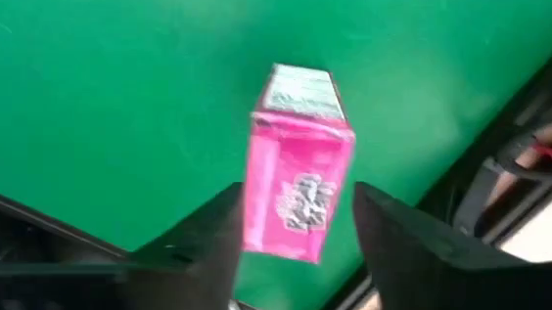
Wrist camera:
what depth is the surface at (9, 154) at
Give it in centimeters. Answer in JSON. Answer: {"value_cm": 29.3}
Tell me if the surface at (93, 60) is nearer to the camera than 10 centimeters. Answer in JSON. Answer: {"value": false}
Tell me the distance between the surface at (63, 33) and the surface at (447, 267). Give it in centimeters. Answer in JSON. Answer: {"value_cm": 29.2}
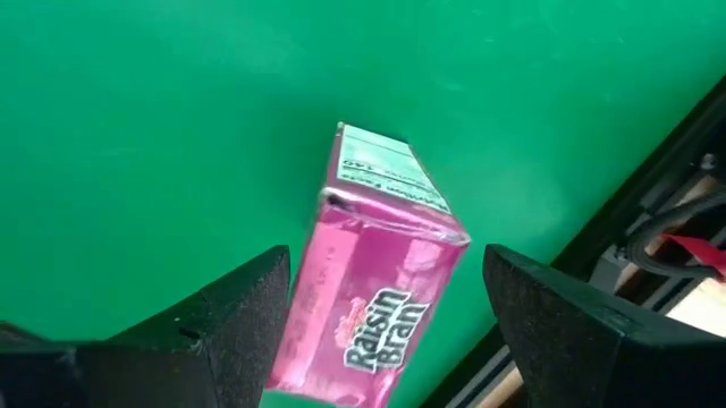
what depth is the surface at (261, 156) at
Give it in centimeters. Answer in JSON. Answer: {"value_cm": 21.4}
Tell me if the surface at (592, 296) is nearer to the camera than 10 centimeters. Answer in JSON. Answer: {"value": true}
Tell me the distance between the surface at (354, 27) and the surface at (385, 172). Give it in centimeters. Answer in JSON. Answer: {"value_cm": 10.1}
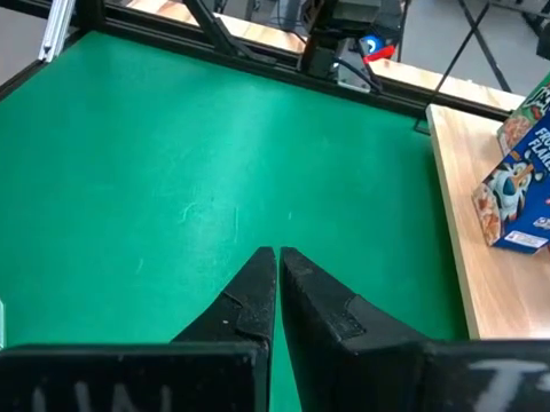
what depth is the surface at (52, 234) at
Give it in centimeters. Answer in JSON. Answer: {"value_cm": 31.8}
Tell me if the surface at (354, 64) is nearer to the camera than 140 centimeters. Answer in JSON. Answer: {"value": true}
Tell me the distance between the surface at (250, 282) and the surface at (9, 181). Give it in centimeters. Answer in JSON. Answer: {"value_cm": 36.9}
